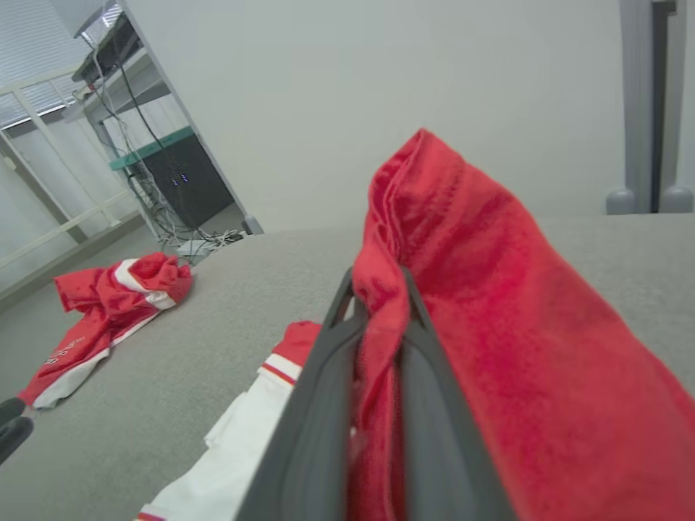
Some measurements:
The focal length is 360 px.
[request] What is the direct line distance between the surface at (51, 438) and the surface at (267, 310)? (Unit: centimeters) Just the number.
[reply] 21.2
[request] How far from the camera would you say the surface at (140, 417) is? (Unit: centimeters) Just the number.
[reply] 29.7
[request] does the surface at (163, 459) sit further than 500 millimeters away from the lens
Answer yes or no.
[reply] no
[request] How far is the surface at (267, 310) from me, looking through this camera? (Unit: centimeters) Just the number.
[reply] 36.8
